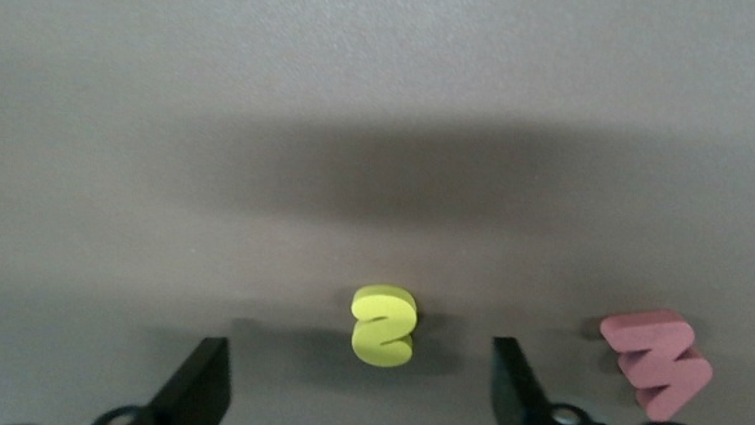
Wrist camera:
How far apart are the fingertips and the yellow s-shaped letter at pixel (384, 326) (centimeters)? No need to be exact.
2 cm

